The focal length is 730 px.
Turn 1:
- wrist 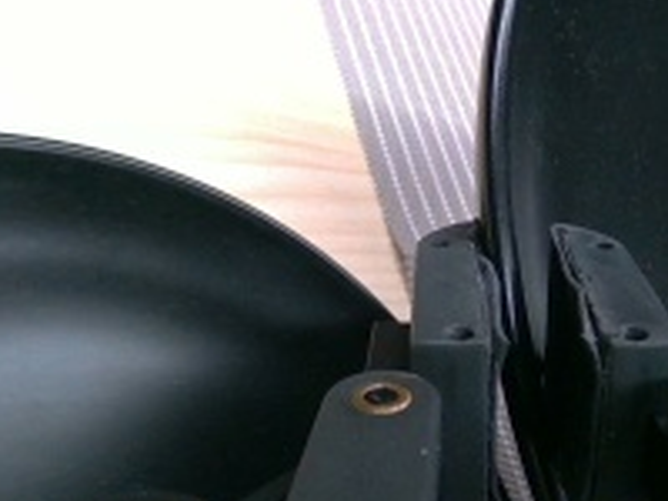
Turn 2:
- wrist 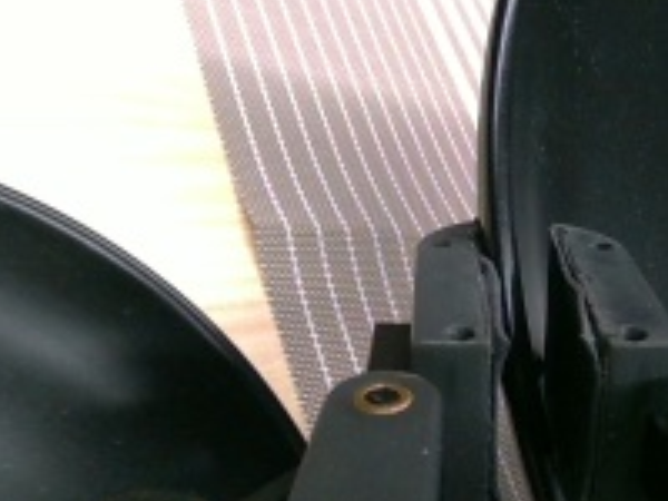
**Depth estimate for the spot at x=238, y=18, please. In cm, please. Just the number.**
30.1

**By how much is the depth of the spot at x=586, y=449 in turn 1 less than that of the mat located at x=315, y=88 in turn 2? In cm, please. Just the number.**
23.0

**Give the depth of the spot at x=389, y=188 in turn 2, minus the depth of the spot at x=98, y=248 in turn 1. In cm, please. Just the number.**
11.8

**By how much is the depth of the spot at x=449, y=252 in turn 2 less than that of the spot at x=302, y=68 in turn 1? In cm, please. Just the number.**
21.3

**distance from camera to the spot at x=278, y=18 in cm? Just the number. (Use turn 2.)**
31.7

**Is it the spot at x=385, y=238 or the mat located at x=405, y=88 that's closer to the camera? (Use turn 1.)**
spot at x=385, y=238

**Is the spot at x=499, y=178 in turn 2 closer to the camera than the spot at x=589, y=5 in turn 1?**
yep

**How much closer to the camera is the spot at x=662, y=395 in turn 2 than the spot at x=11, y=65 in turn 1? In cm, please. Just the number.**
15.9

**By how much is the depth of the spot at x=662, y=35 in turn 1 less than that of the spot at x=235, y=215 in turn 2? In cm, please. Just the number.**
6.4

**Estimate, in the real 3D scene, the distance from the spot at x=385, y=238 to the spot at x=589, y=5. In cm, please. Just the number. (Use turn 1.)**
13.4

